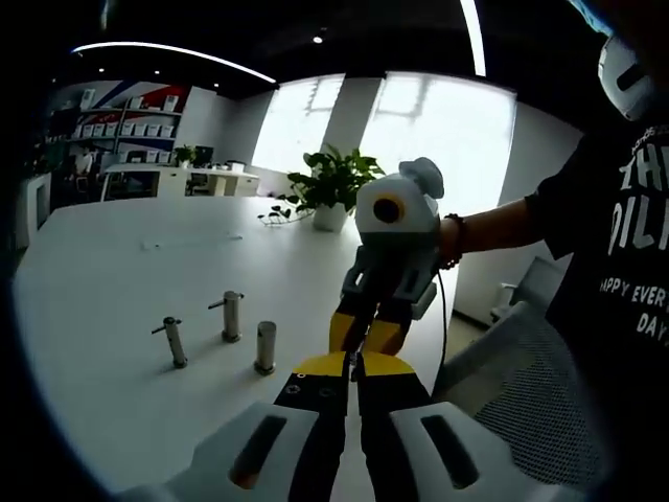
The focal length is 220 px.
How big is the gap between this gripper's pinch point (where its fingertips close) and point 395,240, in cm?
11.8

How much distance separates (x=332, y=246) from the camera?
750mm

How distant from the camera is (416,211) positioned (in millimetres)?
177

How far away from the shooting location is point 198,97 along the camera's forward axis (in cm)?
320.5

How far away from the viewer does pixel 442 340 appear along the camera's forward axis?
1.233 feet

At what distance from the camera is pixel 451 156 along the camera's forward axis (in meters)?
2.114

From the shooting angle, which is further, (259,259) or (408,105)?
(408,105)

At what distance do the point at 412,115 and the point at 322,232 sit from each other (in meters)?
2.313

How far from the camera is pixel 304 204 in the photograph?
2.688 ft

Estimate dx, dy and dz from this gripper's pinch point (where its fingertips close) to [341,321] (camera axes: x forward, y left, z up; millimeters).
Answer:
(49, 8, 7)

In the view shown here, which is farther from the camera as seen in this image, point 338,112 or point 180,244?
point 338,112

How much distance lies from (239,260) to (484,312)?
7.738ft

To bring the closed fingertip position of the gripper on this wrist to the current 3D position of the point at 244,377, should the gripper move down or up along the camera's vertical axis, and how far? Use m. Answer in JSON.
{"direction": "down", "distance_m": 0.076}

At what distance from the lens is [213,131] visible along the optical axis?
4047 mm

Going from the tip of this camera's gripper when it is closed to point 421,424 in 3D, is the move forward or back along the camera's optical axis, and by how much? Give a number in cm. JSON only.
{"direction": "back", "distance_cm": 6.6}

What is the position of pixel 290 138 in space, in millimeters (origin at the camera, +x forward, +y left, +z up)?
(3374, 1001, 2012)

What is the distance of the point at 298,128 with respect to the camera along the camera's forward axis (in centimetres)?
326.9

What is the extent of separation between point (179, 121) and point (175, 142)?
49.3 cm

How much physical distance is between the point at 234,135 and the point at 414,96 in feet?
13.621

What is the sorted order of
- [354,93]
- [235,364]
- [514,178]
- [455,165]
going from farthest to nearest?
1. [354,93]
2. [455,165]
3. [514,178]
4. [235,364]

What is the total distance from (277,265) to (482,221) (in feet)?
1.383

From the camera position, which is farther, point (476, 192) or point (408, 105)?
point (408, 105)

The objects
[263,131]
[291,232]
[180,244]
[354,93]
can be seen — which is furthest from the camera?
[263,131]

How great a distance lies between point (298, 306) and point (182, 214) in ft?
1.956

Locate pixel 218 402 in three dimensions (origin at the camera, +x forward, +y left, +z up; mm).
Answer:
(154, 127, -146)

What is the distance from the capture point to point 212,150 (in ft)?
9.684

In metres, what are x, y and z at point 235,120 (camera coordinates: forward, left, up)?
(4.186, 2.749, 3.279)
